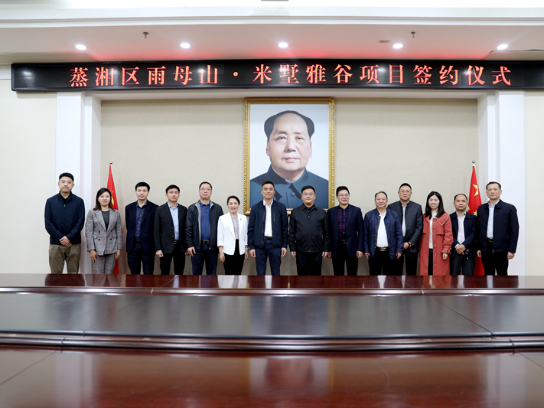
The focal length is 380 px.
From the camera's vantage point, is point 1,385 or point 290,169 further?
point 290,169

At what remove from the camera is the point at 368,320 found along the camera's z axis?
1216mm

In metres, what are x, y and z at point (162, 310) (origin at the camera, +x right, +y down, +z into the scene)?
(-0.39, 0.38, 1.37)

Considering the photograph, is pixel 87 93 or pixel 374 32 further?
pixel 87 93

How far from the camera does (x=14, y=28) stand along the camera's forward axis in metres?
3.93

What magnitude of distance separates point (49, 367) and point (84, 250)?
4254mm

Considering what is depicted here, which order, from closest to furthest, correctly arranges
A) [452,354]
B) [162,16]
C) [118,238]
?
[452,354] → [162,16] → [118,238]

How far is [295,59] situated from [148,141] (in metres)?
2.20

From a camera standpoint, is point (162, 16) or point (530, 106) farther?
point (530, 106)

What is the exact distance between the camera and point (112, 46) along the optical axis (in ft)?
14.0

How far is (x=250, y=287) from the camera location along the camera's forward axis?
6.24 ft

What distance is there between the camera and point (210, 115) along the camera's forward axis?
198 inches

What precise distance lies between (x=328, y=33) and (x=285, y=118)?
4.10ft

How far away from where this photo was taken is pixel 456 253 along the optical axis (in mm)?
4187

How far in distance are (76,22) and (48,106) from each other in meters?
1.46

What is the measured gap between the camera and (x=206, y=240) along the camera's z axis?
4.39 meters

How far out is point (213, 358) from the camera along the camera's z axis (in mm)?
981

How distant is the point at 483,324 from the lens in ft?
3.78

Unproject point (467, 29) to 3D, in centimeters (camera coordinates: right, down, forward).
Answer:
(199, -178, 380)

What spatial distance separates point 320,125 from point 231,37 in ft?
5.11

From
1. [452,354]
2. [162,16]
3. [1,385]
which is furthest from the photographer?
[162,16]

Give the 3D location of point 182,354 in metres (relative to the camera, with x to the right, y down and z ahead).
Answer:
(-0.23, 0.40, 1.00)

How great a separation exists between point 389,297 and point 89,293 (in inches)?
55.1
